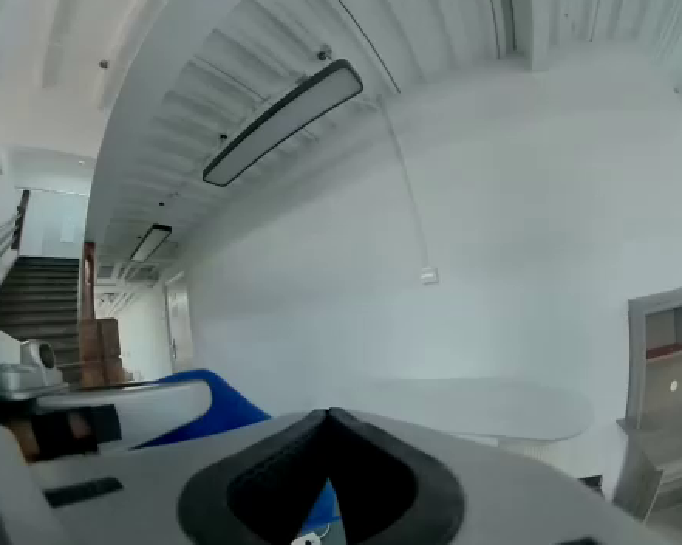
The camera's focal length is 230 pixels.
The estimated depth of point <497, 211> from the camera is 1.10 m.
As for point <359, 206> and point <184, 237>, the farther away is point <184, 237>.
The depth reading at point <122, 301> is 4.03 m.
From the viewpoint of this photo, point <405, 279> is 1.34 m away.
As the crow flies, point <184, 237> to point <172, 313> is 1.26 m.
